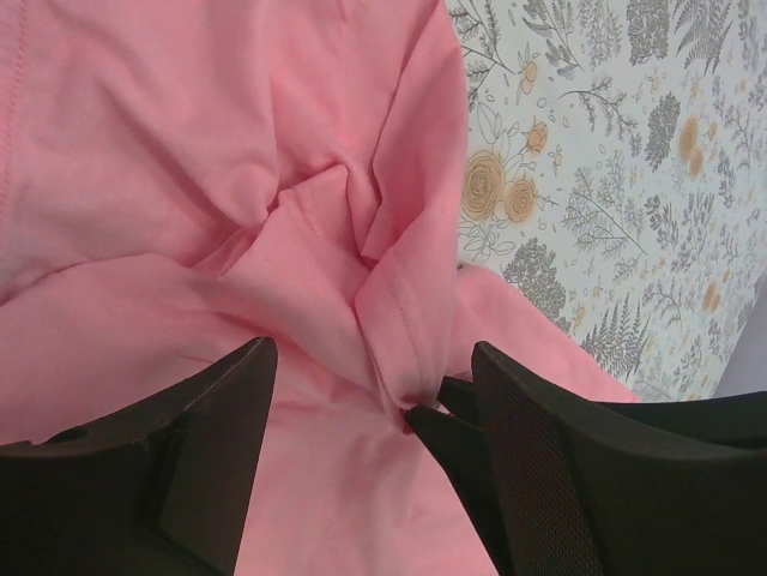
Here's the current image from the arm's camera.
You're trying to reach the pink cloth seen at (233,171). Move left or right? left
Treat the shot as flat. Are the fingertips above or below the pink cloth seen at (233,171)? below
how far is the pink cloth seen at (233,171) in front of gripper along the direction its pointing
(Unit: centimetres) 4.9 centimetres
